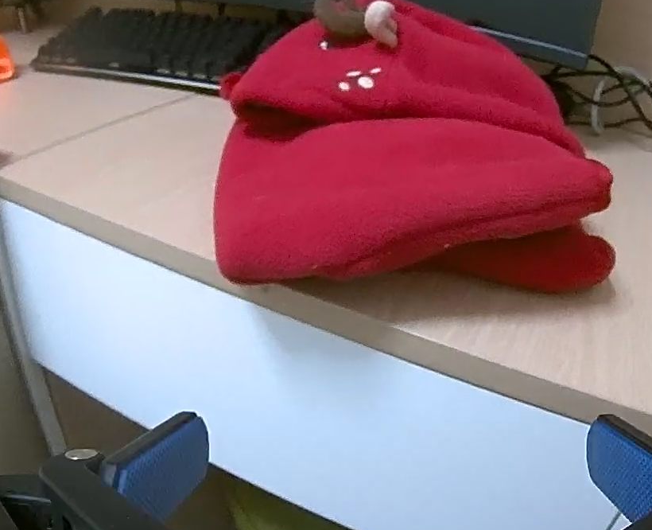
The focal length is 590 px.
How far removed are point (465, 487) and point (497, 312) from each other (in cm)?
9.6

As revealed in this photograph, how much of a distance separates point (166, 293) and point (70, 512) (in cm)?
26.9

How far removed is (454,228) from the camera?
0.26 m

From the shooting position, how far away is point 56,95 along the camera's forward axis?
0.56 m

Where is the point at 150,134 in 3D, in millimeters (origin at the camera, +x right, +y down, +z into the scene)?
(-147, -107, 474)

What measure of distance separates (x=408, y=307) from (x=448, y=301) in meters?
0.02

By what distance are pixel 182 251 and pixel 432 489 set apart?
0.19 m

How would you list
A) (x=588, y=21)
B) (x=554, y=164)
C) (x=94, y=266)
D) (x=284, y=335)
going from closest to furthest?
(x=554, y=164) < (x=284, y=335) < (x=94, y=266) < (x=588, y=21)

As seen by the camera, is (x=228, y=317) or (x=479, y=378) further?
(x=228, y=317)

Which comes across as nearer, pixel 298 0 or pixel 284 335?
pixel 284 335

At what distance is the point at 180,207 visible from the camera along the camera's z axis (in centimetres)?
36.5

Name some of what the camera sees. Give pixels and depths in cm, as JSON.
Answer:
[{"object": "red fleece garment", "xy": [394, 163], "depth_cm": 29.5}]

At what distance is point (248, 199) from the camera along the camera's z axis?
290 mm

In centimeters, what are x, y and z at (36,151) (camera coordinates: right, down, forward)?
(-23.3, -9.0, 43.1)

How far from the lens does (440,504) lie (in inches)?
12.31

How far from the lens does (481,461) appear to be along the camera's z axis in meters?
0.28

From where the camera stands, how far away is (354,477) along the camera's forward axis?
33.6cm

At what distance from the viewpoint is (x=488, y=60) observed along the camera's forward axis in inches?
15.30
